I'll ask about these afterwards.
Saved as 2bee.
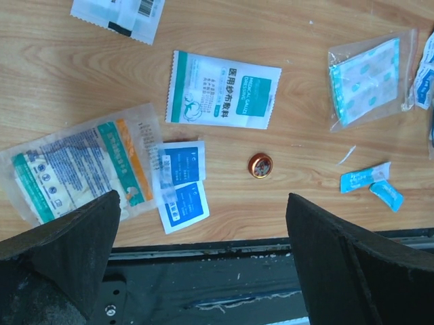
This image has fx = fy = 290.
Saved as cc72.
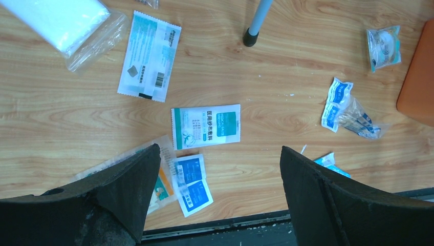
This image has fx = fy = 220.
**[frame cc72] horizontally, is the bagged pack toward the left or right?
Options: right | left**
right

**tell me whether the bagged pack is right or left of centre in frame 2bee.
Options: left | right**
right

